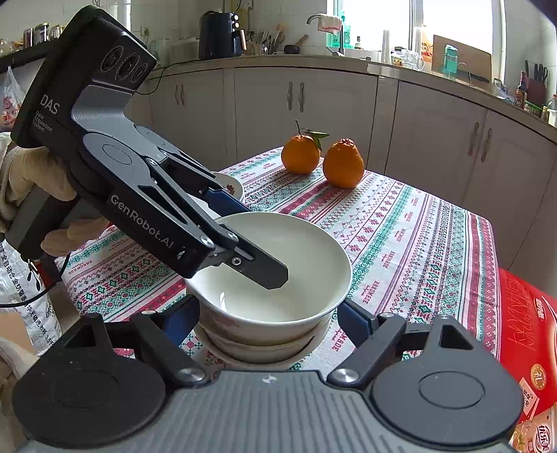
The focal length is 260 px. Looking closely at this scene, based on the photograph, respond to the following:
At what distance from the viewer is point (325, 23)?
1072mm

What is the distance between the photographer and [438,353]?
5.7 cm

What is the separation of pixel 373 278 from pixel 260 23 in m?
1.818

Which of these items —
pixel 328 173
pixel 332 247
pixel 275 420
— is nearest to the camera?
pixel 275 420

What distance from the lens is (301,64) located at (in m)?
0.985

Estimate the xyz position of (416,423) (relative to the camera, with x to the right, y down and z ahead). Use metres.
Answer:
(0.027, 0.037, 0.034)

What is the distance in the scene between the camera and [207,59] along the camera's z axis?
1225 mm

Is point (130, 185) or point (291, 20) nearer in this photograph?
point (130, 185)

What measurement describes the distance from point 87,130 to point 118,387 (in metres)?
0.114

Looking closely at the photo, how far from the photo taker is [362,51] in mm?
1211

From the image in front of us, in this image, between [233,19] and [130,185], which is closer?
[130,185]

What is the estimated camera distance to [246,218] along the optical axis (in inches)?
7.40

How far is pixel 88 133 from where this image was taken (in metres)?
0.095

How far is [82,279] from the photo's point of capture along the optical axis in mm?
258

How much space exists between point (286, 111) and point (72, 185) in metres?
1.204

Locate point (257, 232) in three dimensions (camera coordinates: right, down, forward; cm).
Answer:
(-1.5, 0.4, 19.0)

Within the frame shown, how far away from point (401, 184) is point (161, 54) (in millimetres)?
1799
